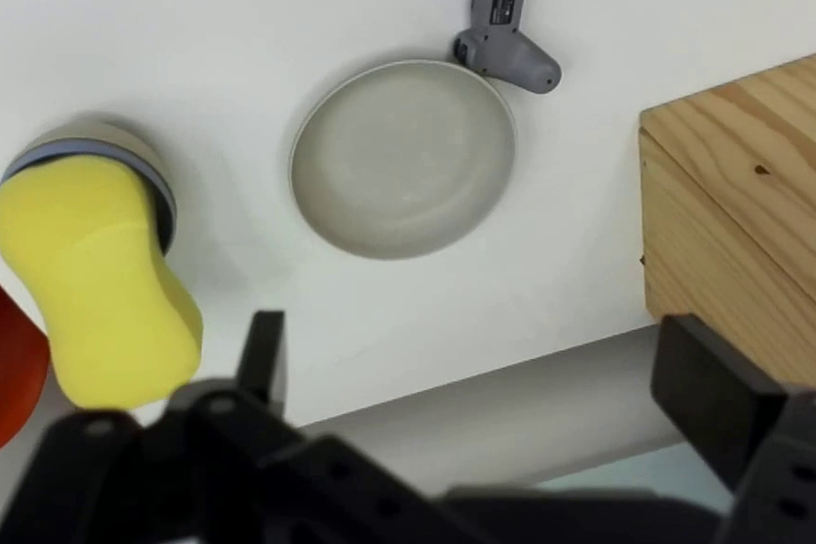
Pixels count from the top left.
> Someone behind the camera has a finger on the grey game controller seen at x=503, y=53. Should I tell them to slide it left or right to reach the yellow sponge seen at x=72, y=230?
left
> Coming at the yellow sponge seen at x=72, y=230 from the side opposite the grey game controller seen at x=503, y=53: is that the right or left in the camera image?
left
